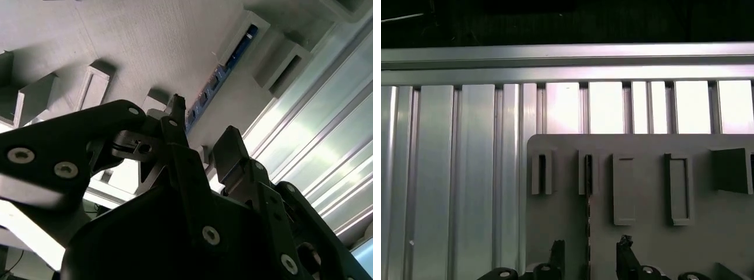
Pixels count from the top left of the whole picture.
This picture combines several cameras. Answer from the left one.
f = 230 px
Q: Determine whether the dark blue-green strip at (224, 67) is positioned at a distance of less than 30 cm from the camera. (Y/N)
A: Y
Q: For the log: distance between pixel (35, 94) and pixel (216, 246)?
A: 16.8 cm
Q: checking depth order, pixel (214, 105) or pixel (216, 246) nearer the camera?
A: pixel (216, 246)
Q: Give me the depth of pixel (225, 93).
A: 18.7 cm
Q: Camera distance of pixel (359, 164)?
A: 22.7 cm
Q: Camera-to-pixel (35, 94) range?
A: 16.5 cm
